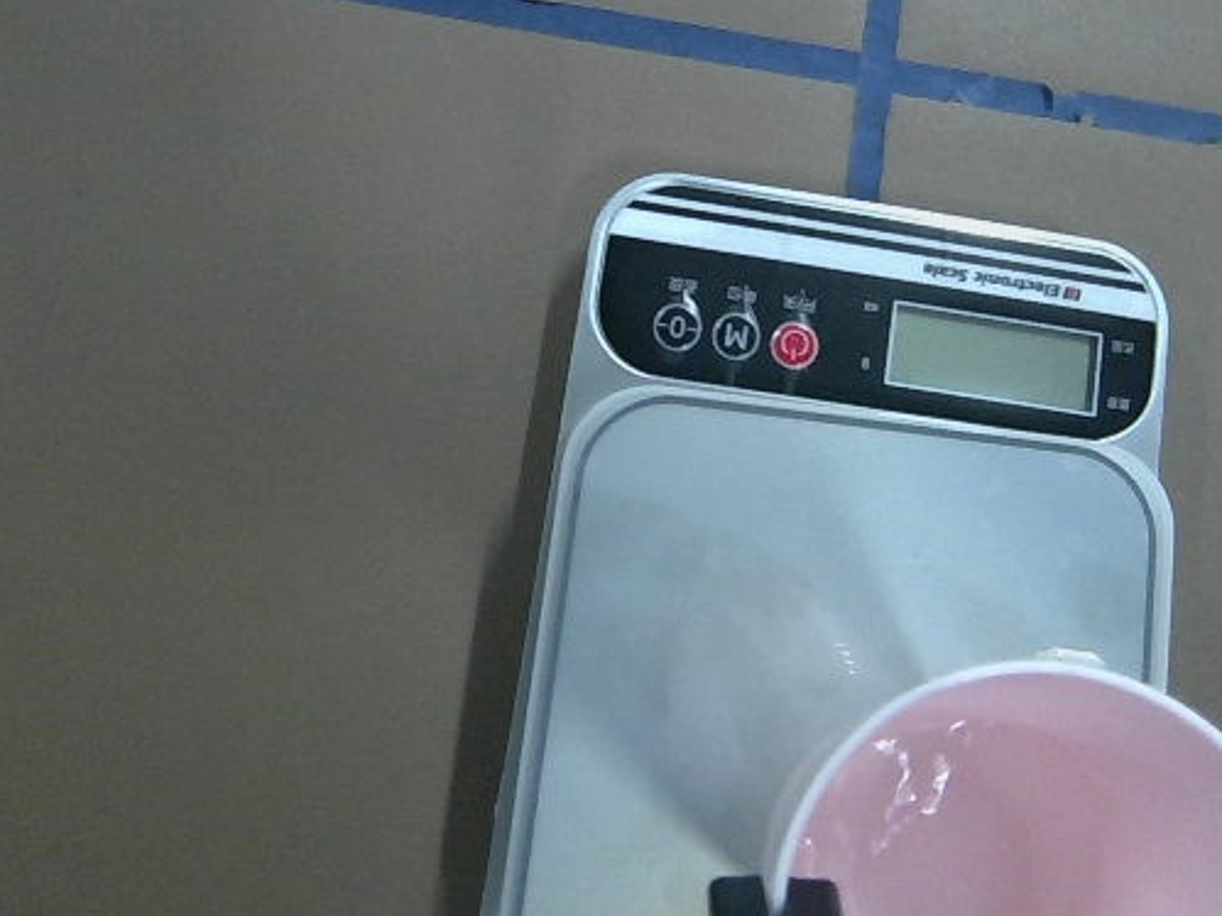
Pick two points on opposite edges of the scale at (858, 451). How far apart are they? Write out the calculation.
Real size: about 14.8 cm
Edge pixels: (544, 537), (1168, 637)
Apparent size = sqrt((1168 - 544)^2 + (637 - 537)^2) = 632 px
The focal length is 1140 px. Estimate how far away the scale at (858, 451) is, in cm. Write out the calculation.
Distance from the camera = focal length * real size / apparent size = 1140 * 14.8 / 632 = 26.7 cm
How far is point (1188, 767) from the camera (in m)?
0.202
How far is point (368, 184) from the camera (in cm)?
29.6
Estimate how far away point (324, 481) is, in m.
0.285
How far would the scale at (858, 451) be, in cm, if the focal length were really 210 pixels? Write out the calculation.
Distance from the camera = focal length * real size / apparent size = 210 * 14.8 / 632 = 4.9 cm
